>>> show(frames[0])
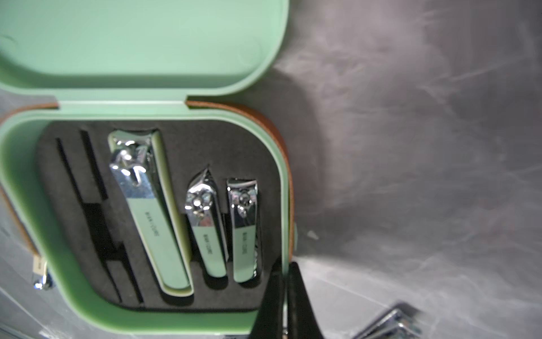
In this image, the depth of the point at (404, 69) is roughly 6.8 cm.
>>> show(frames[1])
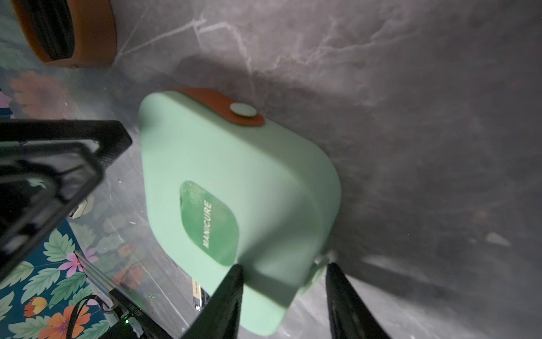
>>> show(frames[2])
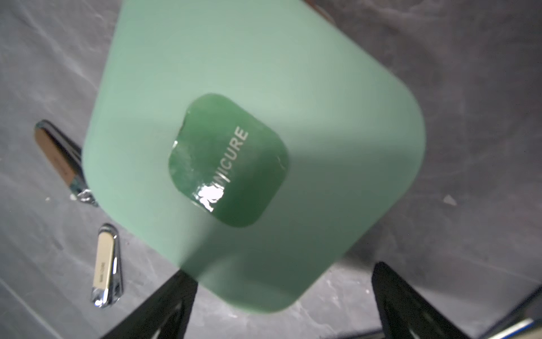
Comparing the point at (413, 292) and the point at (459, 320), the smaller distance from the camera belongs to the point at (413, 292).
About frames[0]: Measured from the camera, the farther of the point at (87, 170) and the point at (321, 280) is the point at (321, 280).
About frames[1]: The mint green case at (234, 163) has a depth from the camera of 7.3 cm.
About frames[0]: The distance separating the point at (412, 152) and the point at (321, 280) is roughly 7.8 cm.
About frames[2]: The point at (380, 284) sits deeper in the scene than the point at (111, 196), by 2.0 cm.
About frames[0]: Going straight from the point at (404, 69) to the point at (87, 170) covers 12.8 cm.
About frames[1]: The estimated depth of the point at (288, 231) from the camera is 7.1 cm.
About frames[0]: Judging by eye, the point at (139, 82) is 7.3 cm from the camera.
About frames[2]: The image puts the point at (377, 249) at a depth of 9.7 cm.
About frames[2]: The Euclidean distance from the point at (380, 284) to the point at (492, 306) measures 6.1 cm.
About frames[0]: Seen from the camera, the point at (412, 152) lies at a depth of 7.7 cm.
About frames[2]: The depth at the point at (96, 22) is 9.1 cm.
